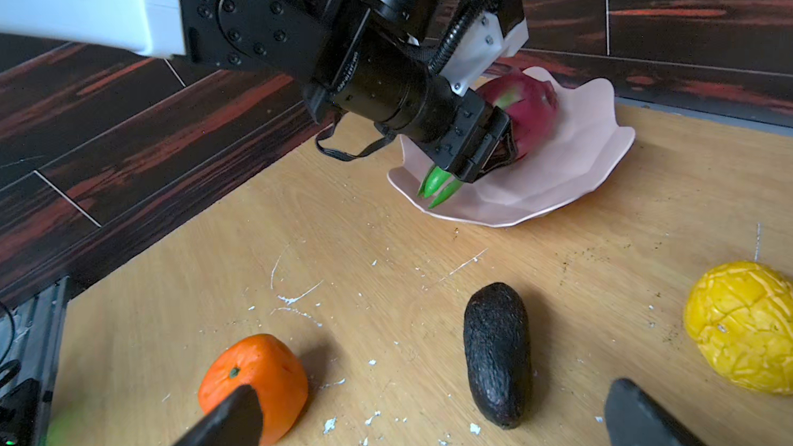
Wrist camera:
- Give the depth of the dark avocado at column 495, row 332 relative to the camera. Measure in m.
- approx. 0.248 m
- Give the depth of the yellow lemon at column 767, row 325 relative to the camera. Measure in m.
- approx. 0.197 m
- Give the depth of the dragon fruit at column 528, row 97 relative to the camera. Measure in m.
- approx. 0.365 m
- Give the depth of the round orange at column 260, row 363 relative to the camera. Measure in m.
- approx. 0.273 m
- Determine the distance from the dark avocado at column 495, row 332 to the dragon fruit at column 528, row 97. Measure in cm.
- approx. 22.2 cm
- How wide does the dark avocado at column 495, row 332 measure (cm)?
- approx. 4.3 cm
